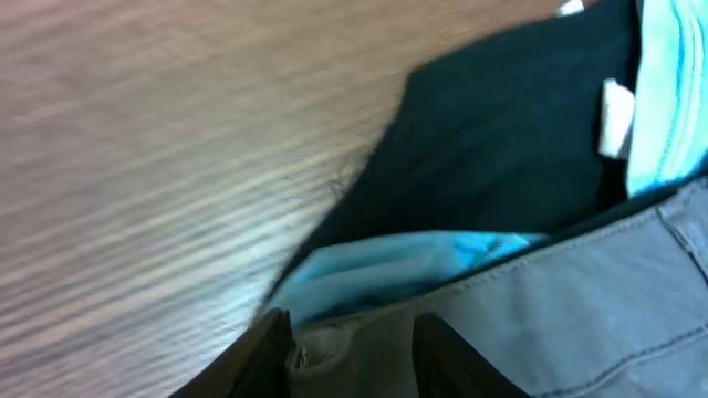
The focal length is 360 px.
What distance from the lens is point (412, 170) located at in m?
0.14

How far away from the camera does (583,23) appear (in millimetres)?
151

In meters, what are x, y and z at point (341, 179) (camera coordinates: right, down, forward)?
(-0.004, -0.007, 0.146)

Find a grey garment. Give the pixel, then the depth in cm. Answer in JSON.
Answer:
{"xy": [575, 299], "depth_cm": 11.9}

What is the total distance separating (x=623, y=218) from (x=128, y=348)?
185 millimetres

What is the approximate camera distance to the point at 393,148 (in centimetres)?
14.0

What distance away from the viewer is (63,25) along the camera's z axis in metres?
0.15

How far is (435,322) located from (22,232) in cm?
15.0

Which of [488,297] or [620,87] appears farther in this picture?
[620,87]

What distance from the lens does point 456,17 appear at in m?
0.17

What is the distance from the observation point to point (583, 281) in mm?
121

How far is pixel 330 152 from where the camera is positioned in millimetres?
148

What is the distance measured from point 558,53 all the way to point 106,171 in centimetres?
18.8

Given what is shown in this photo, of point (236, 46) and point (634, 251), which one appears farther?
point (236, 46)

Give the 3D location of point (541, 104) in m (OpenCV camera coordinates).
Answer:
(0.077, -0.038, 0.144)

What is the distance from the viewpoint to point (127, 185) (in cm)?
13.8

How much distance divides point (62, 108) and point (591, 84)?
0.21 metres
